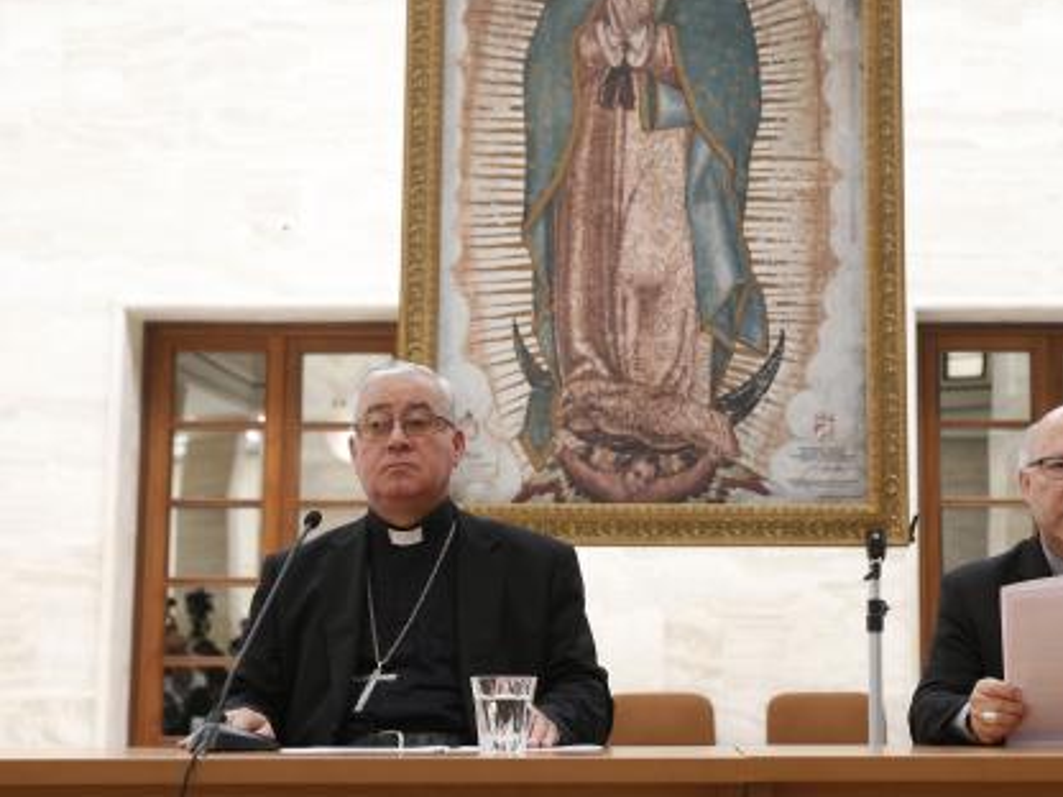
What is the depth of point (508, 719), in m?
3.38
